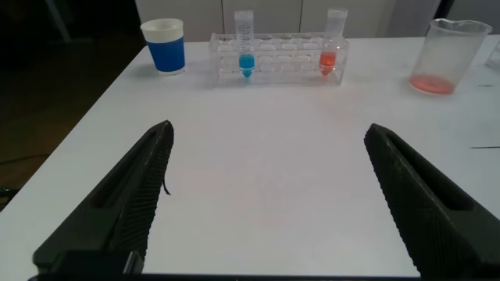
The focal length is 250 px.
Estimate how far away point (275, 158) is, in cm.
32.2
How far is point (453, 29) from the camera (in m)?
0.40
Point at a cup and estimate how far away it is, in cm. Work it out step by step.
Location: (157, 30)
Edge pixels: (161, 18), (164, 74)
Apparent size = sqrt((164 - 161)**2 + (74 - 18)**2) = 56 px
True size ~ 10.7 cm
Depth = focal length * true size / apparent size = 250 * 10.7 / 56 = 47.8 cm
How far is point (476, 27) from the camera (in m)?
0.39
